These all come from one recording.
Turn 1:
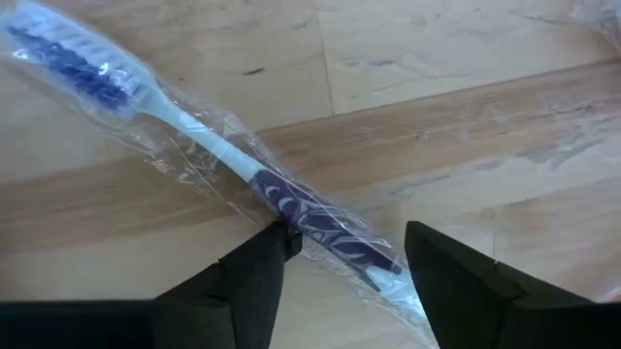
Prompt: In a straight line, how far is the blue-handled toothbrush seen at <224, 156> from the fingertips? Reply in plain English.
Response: I'd put it at 50 mm.

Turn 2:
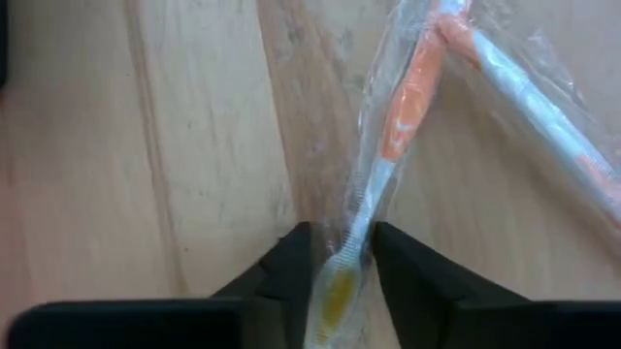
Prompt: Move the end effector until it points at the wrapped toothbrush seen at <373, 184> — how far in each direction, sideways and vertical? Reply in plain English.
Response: 10 mm to the right and 19 mm up to line up with the wrapped toothbrush seen at <373, 184>.

